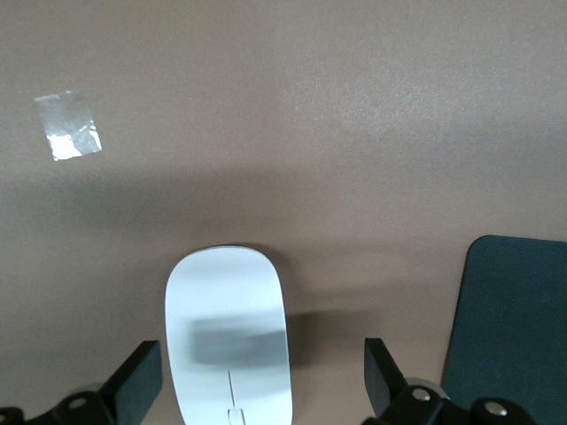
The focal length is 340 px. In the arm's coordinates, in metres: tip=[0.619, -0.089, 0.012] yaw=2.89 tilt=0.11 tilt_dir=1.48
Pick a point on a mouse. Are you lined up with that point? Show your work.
Mouse: at (231, 332)
Going straight down, the gripper lands at: (265, 340)
Offset right in the picture ≈ -0.017 m
Offset up in the picture ≈ 0.004 m
Picture right, in the arm's axes = (cos(yaw), sin(yaw)) = (cos(2.89), sin(2.89)) = (-0.969, 0.249)
Picture up, in the arm's axes = (-sin(yaw), cos(yaw)) = (-0.249, -0.969)
Move = offset right × picture right + offset up × picture up = -0.017 × (-0.969, 0.249) + 0.004 × (-0.249, -0.969) = (0.015, -0.008) m
Goal = tip + move = (0.619, -0.089) + (0.015, -0.008) = (0.634, -0.097) m
Distance to move = √(0.015² + (-0.008)²) = 0.017 m
Lined up (within 0.02 m)? 0.017 < 0.02, so yes
